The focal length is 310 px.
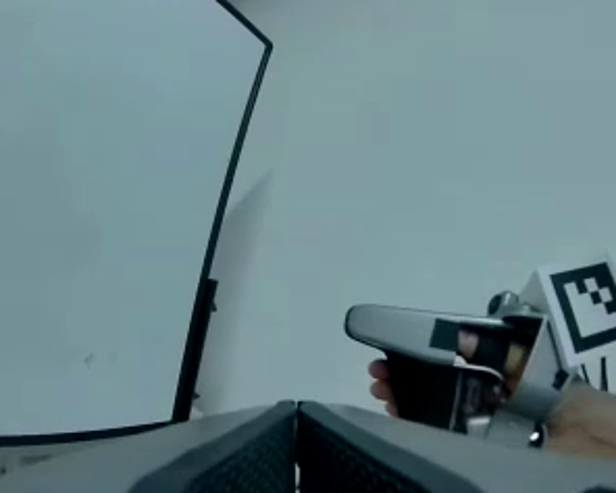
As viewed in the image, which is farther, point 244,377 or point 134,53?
point 244,377

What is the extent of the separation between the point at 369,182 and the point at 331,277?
275 millimetres

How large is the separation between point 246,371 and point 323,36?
1.209m

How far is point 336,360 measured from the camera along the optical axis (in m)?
0.767

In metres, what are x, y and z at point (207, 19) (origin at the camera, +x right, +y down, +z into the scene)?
(-0.201, -0.466, 0.539)

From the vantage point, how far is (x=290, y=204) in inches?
37.62

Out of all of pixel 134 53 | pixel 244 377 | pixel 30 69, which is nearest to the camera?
pixel 30 69

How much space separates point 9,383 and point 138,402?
247 mm

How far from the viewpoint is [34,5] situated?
302mm

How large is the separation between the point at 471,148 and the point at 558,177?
21.0cm

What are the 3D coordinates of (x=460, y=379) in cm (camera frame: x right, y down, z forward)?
(9.8, 8.5, 18.3)

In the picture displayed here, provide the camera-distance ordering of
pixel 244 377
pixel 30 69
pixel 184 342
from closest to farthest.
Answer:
pixel 30 69
pixel 184 342
pixel 244 377

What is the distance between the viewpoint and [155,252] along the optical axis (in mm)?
545

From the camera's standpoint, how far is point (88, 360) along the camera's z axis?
1.504 feet

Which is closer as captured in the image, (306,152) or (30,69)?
(30,69)

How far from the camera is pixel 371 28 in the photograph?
0.936m

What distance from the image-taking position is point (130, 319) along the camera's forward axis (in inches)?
20.35

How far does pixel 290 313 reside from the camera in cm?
87.5

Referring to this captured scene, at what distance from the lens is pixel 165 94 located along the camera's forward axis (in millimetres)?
512

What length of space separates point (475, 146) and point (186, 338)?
0.788 metres

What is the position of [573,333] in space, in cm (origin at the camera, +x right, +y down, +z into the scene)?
(15.8, 5.2, 15.4)

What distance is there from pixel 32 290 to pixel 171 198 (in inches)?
11.36

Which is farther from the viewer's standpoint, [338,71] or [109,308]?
[338,71]
